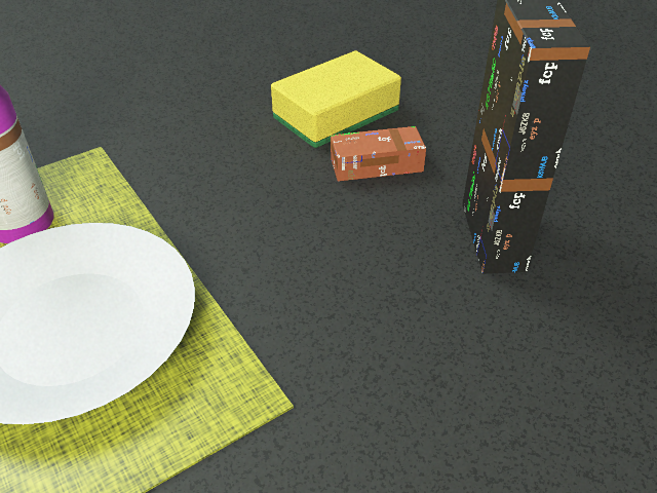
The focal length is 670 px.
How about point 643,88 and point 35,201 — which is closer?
point 35,201

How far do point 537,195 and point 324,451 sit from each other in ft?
0.748

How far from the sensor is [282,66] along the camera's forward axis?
0.767m

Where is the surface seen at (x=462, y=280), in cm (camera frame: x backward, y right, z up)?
(-51.9, 10.4, -2.7)

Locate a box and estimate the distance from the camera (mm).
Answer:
(520,128), 432 mm

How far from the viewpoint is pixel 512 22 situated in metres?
0.427

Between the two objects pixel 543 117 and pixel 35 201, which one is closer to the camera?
pixel 543 117

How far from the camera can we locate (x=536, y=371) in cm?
45.7

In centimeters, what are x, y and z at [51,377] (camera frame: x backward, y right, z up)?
(-44.9, -18.6, -8.8)

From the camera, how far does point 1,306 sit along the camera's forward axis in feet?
1.614

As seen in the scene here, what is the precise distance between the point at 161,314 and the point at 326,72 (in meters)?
0.322

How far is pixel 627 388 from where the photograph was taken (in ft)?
1.465

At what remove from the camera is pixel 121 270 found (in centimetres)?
51.7

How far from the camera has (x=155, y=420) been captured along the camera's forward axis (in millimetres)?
429

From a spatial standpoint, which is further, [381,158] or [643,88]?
[643,88]

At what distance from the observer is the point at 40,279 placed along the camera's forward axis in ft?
1.680

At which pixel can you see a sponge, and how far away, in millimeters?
[335,98], 641 millimeters

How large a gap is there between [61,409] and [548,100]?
14.14 inches

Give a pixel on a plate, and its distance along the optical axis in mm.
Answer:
(86, 317), 486 mm

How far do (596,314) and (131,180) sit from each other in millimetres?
413
